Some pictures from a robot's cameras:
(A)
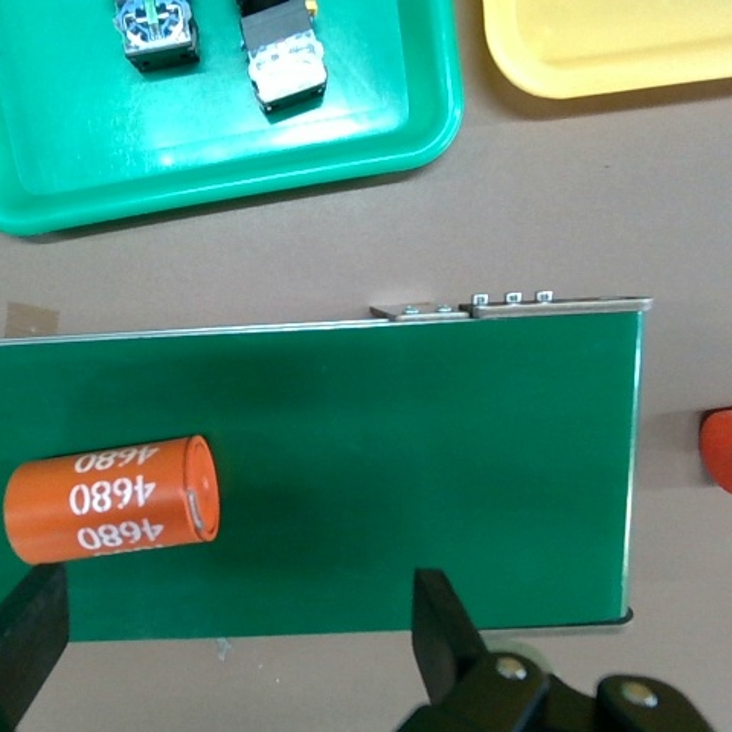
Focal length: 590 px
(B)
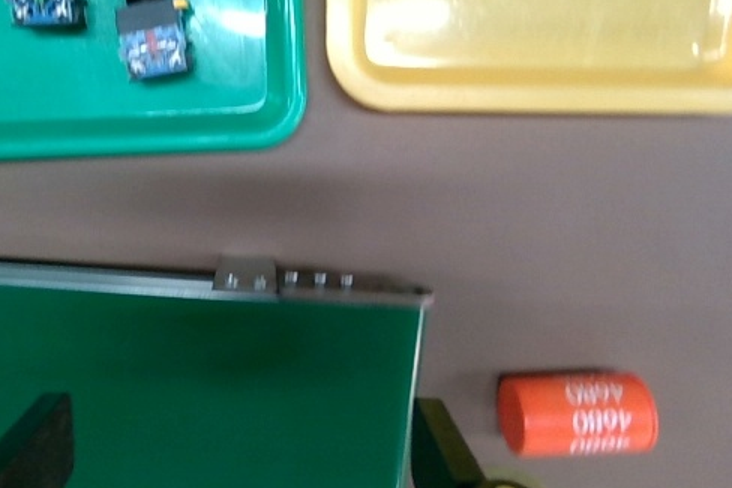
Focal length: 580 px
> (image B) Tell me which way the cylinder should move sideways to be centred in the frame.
Left
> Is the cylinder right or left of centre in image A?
Left
